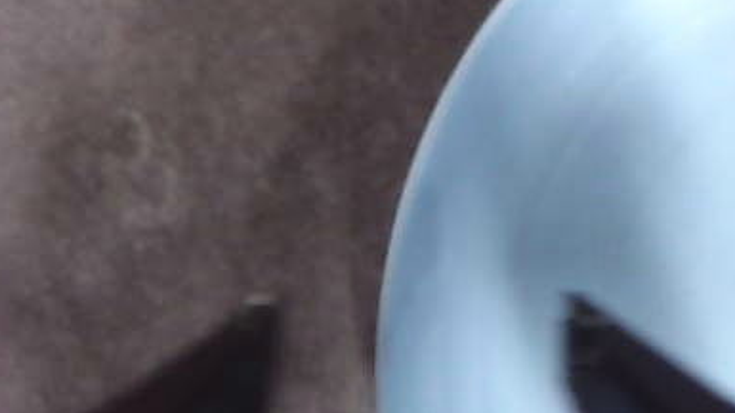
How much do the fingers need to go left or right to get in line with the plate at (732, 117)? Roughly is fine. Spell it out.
right fifty-nine millimetres
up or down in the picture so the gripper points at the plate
up
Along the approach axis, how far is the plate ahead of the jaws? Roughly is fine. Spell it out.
forty-two millimetres
